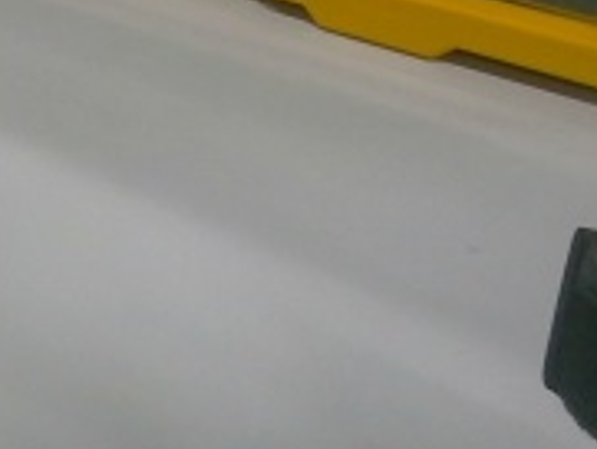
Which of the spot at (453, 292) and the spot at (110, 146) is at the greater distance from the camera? The spot at (110, 146).
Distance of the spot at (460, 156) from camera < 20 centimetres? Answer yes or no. No.
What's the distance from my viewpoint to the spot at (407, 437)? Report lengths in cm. 18.2 centimetres.
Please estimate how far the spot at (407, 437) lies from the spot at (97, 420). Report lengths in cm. 7.7 centimetres.
